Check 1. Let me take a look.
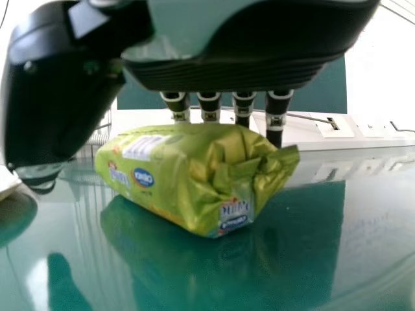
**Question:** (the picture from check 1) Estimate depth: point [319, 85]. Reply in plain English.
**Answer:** Depth: 66.3 cm.

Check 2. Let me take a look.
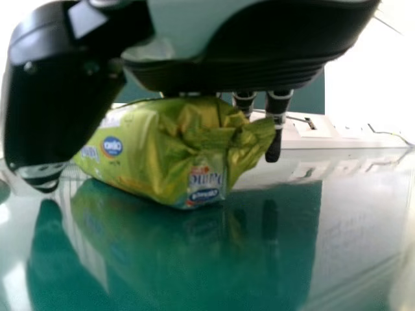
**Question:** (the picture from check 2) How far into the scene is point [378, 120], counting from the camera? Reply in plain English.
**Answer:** I'd estimate 81.1 cm.

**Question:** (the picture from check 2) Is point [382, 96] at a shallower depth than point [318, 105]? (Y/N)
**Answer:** N

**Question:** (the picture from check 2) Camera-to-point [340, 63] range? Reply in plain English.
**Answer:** 75.2 cm from the camera.

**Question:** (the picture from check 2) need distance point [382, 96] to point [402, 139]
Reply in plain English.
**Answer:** It's about 20.7 cm.

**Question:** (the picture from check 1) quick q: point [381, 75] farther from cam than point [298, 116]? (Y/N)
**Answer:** Y

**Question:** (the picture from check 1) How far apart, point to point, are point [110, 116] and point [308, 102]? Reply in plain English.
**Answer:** Best guess: 51.9 cm.

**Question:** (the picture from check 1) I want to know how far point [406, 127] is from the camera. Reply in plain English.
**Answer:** Somewhere near 68.7 cm.

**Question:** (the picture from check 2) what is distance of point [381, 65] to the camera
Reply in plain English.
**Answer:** That's 83.7 cm.

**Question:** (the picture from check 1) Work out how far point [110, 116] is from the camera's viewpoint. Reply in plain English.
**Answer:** The depth is 52.0 cm.

